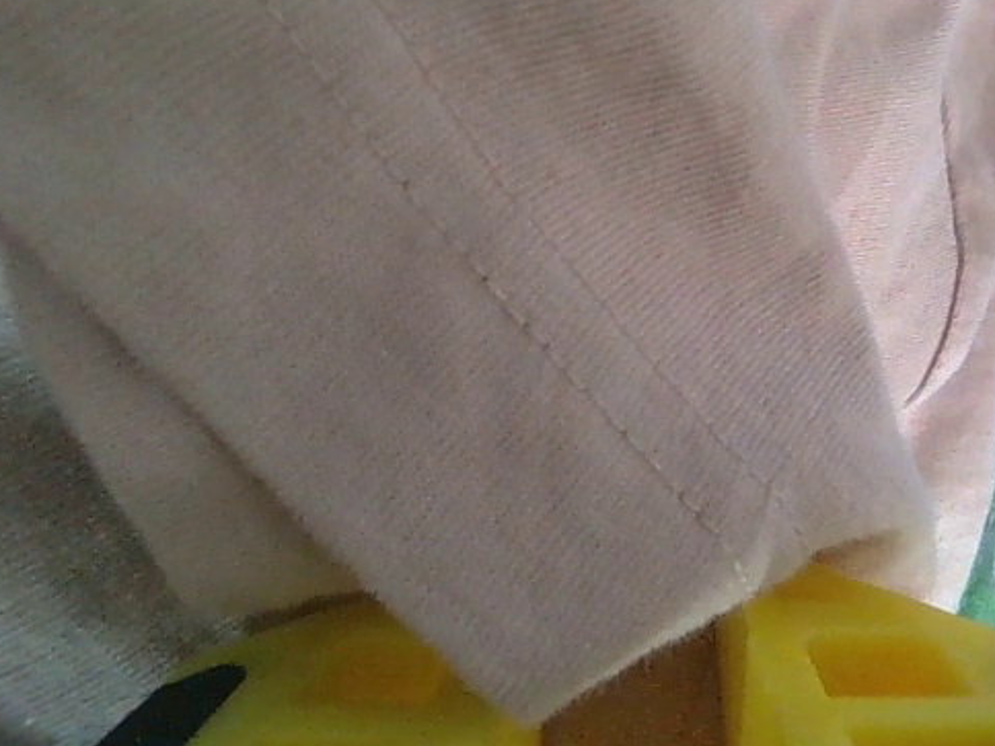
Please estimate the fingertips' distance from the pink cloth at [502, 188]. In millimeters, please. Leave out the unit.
54
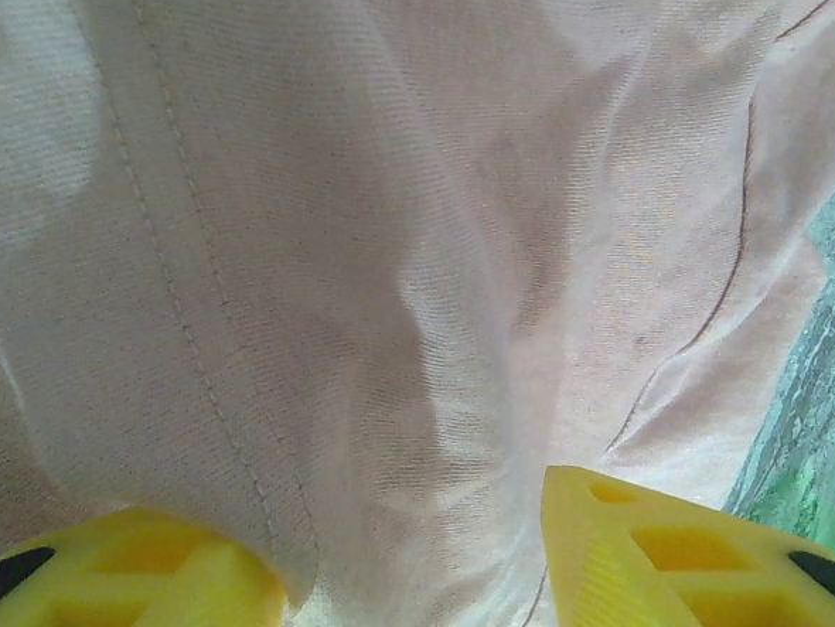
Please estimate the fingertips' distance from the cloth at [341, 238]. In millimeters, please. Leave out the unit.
46
